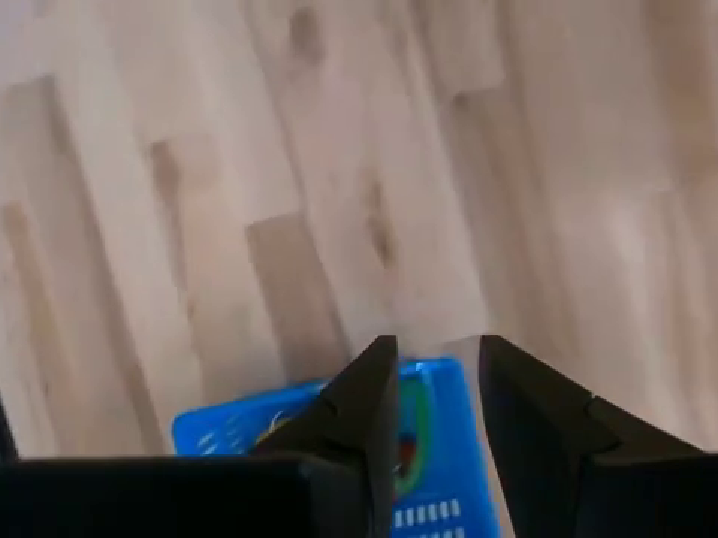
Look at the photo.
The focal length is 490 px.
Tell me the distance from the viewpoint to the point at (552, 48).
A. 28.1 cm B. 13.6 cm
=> A. 28.1 cm
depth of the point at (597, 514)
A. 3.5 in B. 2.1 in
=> B. 2.1 in
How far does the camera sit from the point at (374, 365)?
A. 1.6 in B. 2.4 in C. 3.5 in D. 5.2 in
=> C. 3.5 in
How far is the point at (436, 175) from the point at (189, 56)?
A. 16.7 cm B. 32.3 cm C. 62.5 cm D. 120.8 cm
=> A. 16.7 cm
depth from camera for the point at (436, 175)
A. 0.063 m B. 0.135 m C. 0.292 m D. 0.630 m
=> C. 0.292 m
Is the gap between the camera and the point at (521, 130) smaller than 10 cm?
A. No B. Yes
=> A. No
